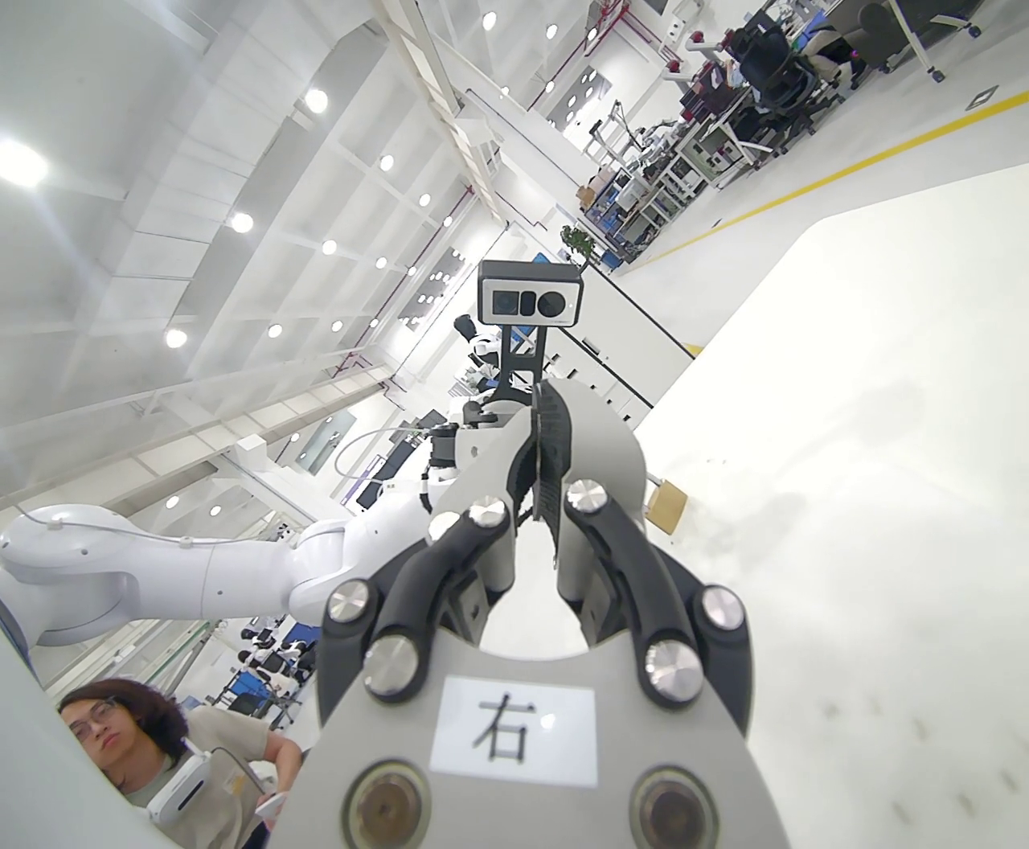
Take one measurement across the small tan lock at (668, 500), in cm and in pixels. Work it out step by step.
Physical size ~ 4.6 cm
Opposite edges: (656, 526), (676, 486)
Apparent size = sqrt((676 - 656)**2 + (526 - 486)**2) = 45 px
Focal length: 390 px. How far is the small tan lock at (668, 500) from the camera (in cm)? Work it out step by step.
Depth = focal length * physical size / apparent size = 390 * 4.6 / 45 = 39.9 cm
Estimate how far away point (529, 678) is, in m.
0.06
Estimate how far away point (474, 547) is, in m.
0.09
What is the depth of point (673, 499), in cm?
38.4
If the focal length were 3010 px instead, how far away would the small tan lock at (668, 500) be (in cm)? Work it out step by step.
Depth = focal length * physical size / apparent size = 3010 * 4.6 / 45 = 307.7 cm
